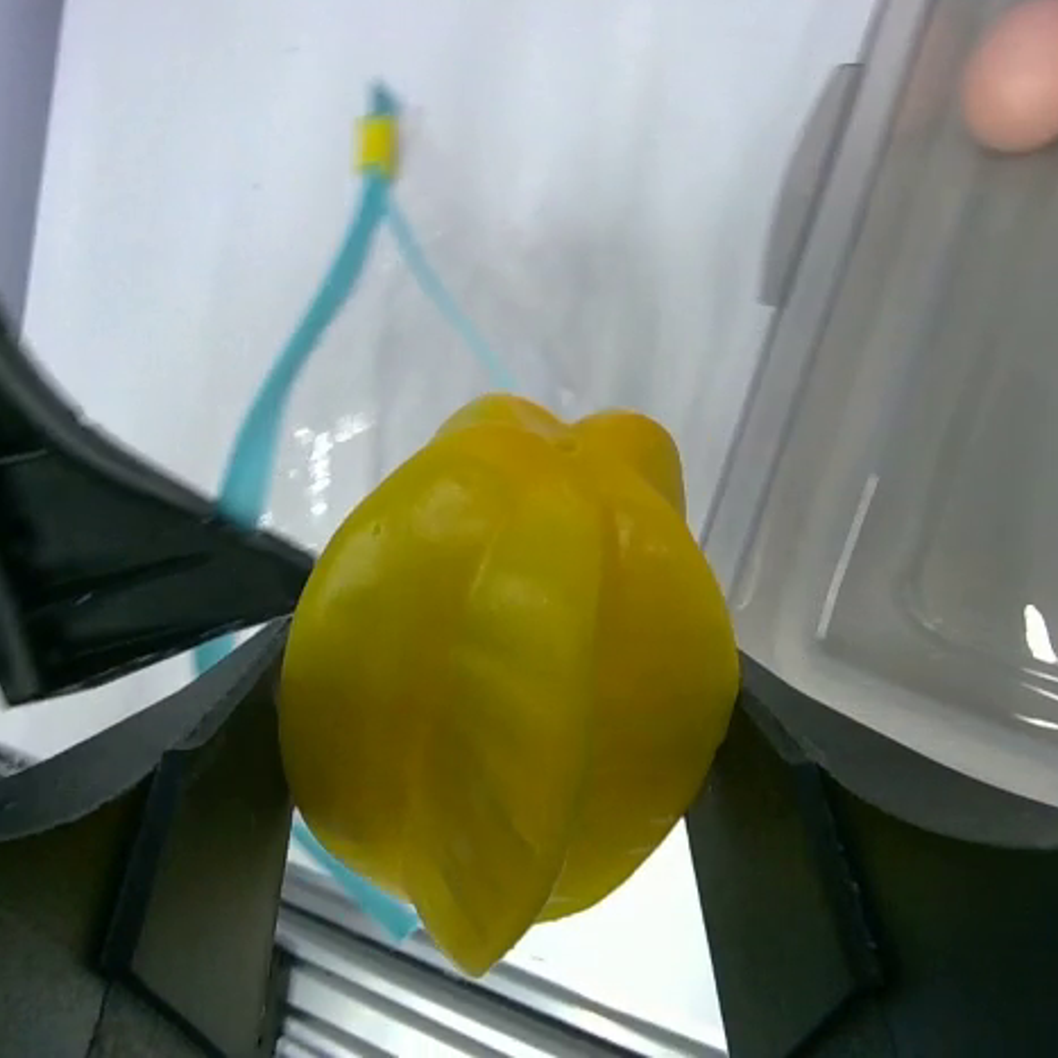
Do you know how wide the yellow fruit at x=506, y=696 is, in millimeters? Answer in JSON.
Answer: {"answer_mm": 68}
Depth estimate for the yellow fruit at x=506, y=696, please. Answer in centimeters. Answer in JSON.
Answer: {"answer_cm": 10.0}
